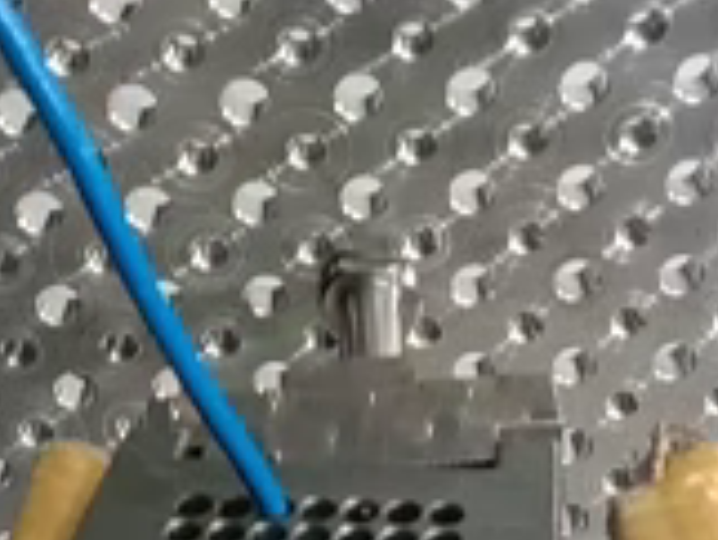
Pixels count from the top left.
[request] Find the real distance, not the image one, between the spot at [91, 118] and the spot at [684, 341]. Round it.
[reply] 0.12 m.
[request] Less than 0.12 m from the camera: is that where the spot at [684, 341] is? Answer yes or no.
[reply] No.
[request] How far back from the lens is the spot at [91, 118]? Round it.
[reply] 0.24 m.
